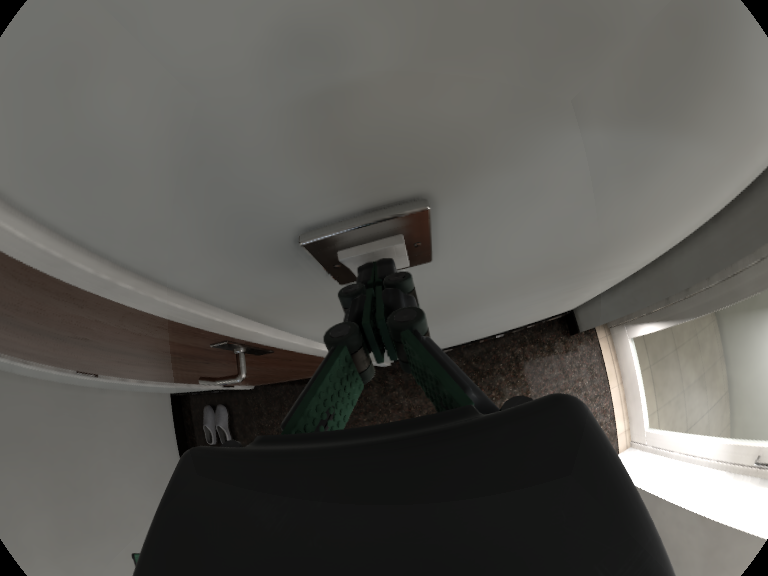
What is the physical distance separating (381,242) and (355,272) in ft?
0.15

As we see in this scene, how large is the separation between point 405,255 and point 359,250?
0.135 feet

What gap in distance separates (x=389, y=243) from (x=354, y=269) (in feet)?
0.14

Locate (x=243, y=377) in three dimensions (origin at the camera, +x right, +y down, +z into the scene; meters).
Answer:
(-0.246, 0.157, 0.424)

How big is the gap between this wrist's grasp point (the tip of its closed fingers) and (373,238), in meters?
0.04

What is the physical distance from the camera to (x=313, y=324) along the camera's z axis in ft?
1.27

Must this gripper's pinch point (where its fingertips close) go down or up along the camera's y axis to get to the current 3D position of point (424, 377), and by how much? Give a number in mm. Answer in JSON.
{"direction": "down", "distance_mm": 31}

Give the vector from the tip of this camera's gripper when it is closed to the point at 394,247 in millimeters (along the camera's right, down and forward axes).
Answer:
(9, -26, 5)

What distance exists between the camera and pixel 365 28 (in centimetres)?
6.3

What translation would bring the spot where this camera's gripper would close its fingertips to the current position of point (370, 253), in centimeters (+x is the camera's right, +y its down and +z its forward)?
(-0.6, -2.2, 0.6)

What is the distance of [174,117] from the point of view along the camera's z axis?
0.07 metres

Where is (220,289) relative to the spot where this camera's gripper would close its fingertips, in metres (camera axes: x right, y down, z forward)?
(-0.144, 0.001, 0.048)

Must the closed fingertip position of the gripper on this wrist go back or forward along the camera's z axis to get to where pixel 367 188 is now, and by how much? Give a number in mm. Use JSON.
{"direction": "back", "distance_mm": 24}

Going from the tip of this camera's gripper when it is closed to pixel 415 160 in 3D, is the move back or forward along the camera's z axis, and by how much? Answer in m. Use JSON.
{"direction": "back", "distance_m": 0.039}

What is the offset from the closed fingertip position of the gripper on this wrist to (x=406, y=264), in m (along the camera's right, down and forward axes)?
(0.020, -0.019, 0.049)

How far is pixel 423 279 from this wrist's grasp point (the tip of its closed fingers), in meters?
0.14

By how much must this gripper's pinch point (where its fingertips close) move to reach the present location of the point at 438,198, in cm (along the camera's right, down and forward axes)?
(3.7, -5.7, -0.3)

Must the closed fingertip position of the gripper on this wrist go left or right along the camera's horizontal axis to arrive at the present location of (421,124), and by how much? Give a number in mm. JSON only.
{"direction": "right", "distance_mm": 19}

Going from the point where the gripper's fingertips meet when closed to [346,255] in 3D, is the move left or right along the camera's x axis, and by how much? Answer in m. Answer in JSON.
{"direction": "left", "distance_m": 0.022}

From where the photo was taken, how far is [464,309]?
51.1 centimetres
